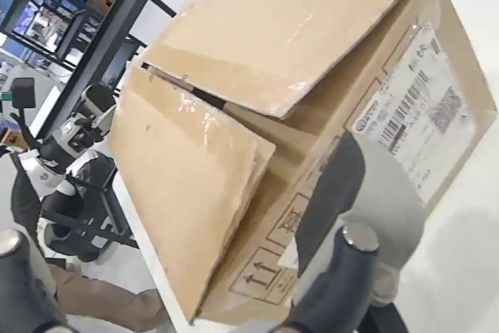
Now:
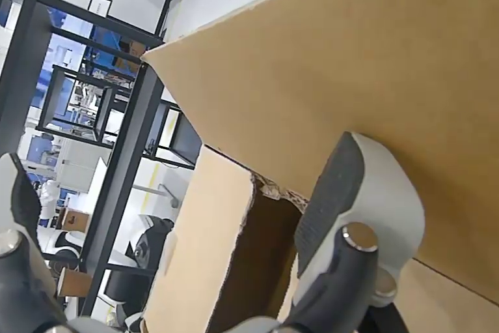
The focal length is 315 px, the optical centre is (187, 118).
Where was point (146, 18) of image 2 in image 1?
out of view
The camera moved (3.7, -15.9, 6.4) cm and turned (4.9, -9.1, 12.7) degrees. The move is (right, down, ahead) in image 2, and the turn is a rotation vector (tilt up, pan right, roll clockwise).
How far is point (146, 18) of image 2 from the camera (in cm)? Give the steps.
In image 1: out of view, so can't triangulate
Depth ≈ 392.7 cm
